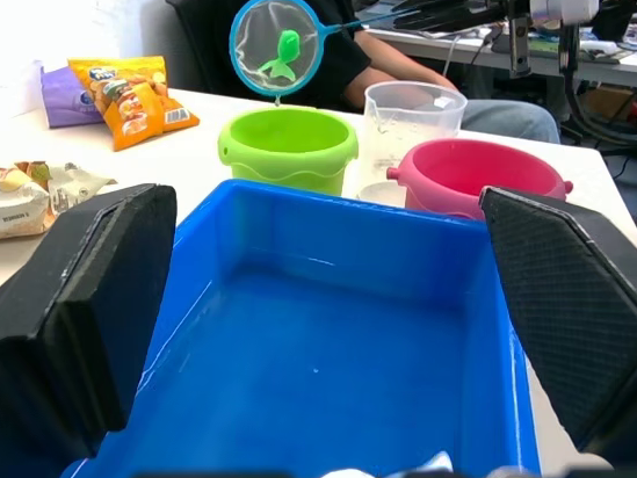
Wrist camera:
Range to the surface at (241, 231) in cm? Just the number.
32.1
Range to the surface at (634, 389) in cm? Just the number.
5.9
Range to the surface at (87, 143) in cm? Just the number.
55.6
